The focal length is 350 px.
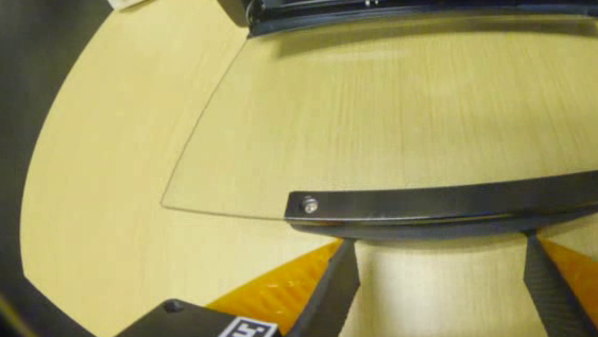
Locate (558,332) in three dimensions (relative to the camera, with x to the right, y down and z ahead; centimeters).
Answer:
(7.4, 6.8, 8.0)

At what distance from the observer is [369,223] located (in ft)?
0.46

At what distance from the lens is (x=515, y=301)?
5.13 inches

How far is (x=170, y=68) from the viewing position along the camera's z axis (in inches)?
12.43

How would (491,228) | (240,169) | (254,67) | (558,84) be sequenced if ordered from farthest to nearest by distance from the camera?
(254,67) → (240,169) → (558,84) → (491,228)

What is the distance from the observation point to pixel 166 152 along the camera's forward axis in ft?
0.87

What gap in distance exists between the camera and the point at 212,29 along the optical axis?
1.044ft

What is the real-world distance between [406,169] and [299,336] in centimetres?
12.3

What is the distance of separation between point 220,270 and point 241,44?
20.6 centimetres

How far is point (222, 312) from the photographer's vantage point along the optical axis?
10.2cm

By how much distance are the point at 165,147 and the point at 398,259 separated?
19.9 centimetres

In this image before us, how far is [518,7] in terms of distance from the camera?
6.60 inches

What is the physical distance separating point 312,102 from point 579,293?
0.19m

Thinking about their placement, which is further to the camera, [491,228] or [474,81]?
[474,81]

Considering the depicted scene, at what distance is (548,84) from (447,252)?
13.1 cm

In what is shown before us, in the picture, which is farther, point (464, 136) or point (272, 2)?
point (272, 2)

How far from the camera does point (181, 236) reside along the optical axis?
0.744ft

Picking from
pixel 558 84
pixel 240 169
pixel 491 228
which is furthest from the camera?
pixel 240 169

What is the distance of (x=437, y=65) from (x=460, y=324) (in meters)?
0.18

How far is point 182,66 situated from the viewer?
30.8cm

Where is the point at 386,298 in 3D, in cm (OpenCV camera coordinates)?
(3.6, 7.4, 15.9)

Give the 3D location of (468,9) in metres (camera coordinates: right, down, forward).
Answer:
(0.104, -0.119, 0.183)

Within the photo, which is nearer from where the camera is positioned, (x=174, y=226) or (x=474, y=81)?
(x=474, y=81)
